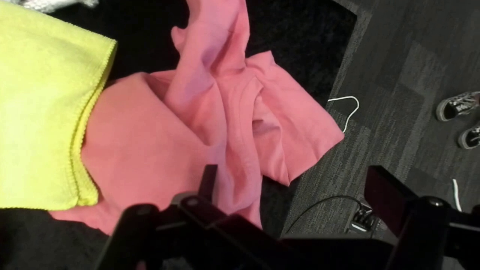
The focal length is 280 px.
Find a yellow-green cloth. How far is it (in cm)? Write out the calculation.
Position in the image: (55, 55)
Opposite edges: (57, 20), (57, 209)
Span in pixels = 209 - 20 = 189 px
Actual span ≈ 15.3 cm
Depth = focal length · actual span / span in pixels = 280 · 15.3 / 189 = 22.7 cm
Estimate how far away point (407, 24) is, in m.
1.402
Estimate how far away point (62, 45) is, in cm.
21.9
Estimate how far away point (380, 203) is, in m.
0.143
